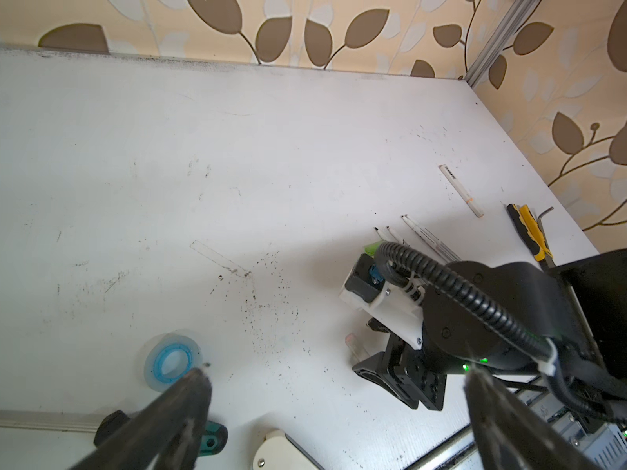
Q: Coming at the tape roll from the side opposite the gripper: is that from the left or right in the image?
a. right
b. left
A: b
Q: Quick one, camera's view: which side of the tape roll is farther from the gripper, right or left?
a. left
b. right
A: a
